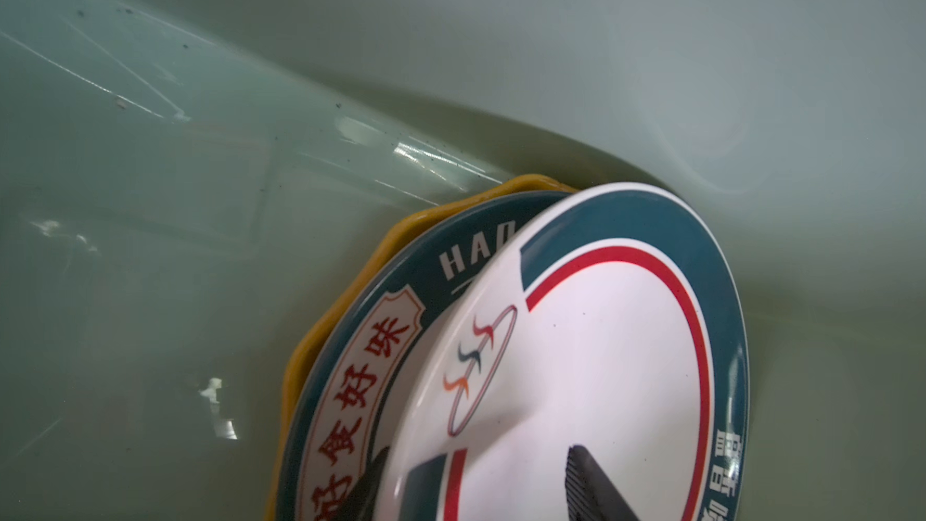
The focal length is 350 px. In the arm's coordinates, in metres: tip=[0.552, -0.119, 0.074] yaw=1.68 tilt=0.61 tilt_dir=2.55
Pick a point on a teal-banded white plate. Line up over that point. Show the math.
Teal-banded white plate: pixel (597, 346)
Where the gripper would land: (472, 452)
Gap right in the picture ≈ 0.055 m
Gap up in the picture ≈ 0.021 m
Picture right, in the arm's axes = (cos(yaw), sin(yaw)) = (cos(1.68), sin(1.68)) = (-0.109, 0.994)
Picture up, in the arm's axes = (-sin(yaw), cos(yaw)) = (-0.994, -0.109)
Move = gap right · picture right + gap up · picture up = 0.055 · (-0.109, 0.994) + 0.021 · (-0.994, -0.109) = (-0.027, 0.052) m
New position = tip + move = (0.552, -0.119) + (-0.027, 0.052) = (0.525, -0.067) m
Length of the move = √((-0.027)² + 0.052²) = 0.059 m
Lined up before the move (within 0.02 m)? 0.059 ≥ 0.02, so no
